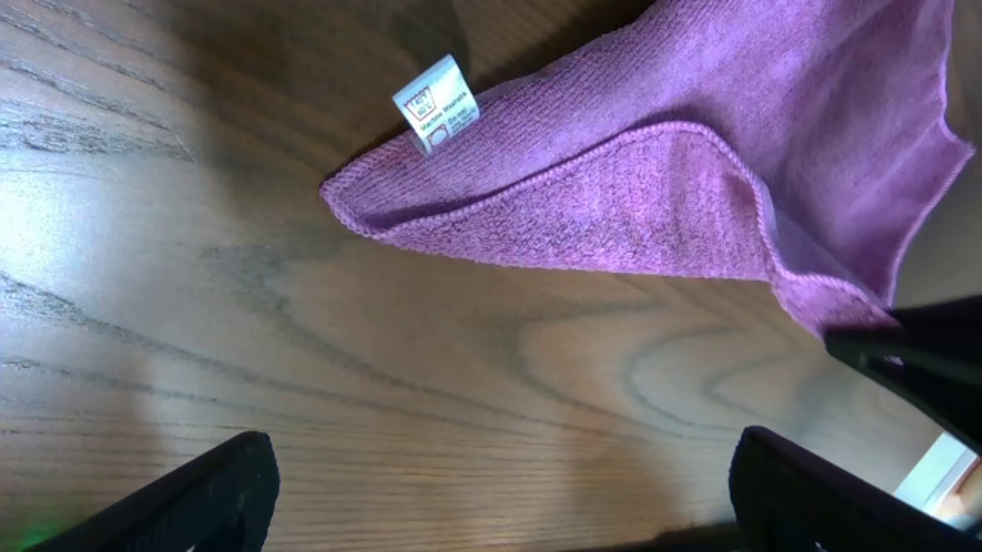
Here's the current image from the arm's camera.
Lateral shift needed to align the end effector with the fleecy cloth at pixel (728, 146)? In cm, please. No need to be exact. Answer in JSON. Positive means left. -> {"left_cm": -11}
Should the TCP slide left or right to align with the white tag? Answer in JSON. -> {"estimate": "left"}
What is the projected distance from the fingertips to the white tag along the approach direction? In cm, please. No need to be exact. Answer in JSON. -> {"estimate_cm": 8}
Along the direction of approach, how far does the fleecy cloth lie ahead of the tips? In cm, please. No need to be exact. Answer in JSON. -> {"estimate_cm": 16}
